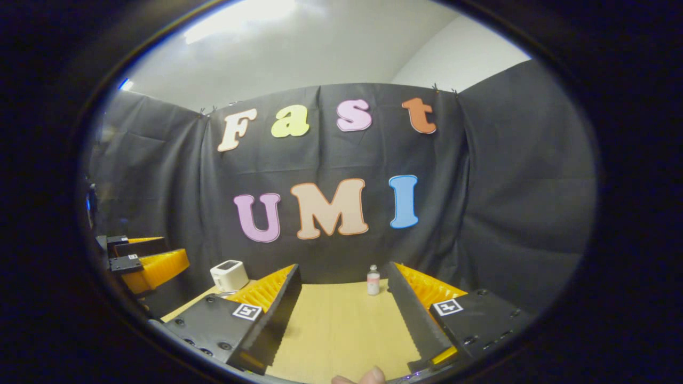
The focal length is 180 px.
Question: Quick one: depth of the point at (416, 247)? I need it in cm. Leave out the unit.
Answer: 81.1

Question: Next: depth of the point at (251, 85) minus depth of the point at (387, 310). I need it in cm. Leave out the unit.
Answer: 56.9

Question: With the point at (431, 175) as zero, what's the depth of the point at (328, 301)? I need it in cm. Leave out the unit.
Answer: -14.2

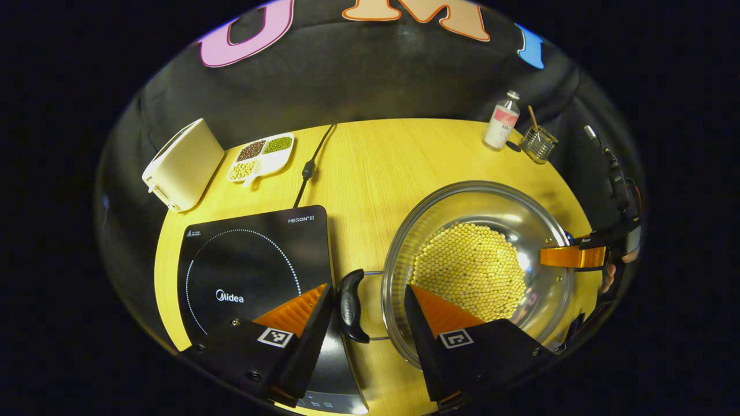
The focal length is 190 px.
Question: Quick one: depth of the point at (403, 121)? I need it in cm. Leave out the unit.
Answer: 40.7

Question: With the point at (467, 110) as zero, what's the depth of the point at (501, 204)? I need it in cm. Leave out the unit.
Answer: -20.2

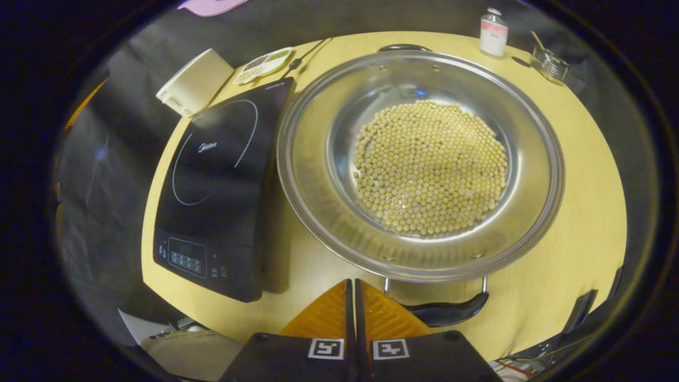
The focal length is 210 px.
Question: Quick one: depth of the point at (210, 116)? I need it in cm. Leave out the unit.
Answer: 28.2

